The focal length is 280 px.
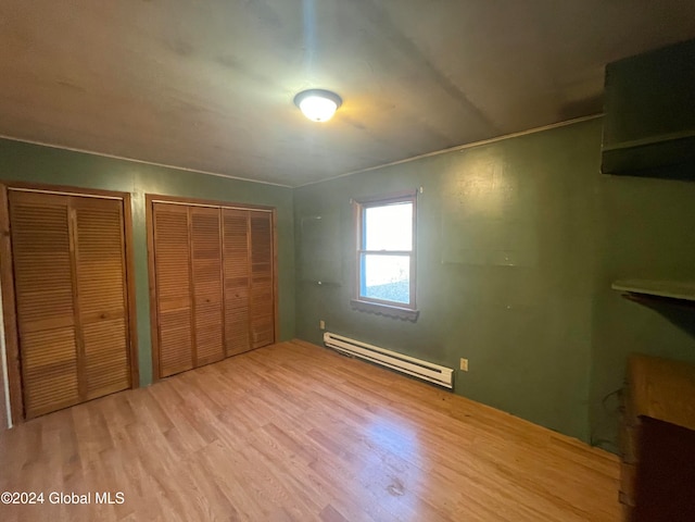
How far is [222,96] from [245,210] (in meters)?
2.19

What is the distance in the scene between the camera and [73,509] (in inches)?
60.9

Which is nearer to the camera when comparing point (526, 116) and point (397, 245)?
point (526, 116)

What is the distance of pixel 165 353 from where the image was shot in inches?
122

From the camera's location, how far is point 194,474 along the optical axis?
178 centimetres

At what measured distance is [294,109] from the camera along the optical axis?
181 cm

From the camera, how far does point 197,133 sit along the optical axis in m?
2.18

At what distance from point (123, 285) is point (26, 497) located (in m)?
1.68

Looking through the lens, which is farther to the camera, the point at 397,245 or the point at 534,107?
the point at 397,245

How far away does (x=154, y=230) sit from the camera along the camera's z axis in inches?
118

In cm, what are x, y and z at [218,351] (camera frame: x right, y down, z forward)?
(-160, 113, 353)

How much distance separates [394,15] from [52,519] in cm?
288

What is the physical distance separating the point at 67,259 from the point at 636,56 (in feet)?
13.4

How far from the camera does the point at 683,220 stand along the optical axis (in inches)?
62.8

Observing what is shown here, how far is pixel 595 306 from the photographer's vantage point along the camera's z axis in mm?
1918

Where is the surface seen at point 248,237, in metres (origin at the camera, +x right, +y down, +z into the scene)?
(-1.31, -0.31, 3.76)

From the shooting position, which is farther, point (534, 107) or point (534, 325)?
point (534, 325)

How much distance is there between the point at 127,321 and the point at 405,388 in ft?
9.38

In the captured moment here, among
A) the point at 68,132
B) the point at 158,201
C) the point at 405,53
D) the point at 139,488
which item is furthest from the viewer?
the point at 158,201

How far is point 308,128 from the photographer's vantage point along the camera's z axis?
213cm

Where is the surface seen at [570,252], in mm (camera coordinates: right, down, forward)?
(1598, -58, 2037)

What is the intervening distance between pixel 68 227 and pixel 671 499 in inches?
160

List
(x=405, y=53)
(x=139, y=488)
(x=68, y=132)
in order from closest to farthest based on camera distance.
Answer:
(x=405, y=53) → (x=139, y=488) → (x=68, y=132)
